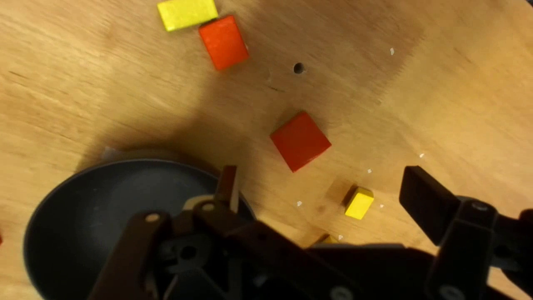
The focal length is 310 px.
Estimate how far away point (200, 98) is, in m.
0.259
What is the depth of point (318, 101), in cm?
27.9
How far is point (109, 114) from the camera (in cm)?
25.1
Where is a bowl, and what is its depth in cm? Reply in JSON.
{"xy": [125, 179], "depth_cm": 26.8}
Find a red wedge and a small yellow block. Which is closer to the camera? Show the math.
Red wedge: at (300, 141), depth ≈ 26.4 cm
Small yellow block: at (359, 203), depth ≈ 31.2 cm
Depths: 26.4 < 31.2
Closer to the camera: red wedge
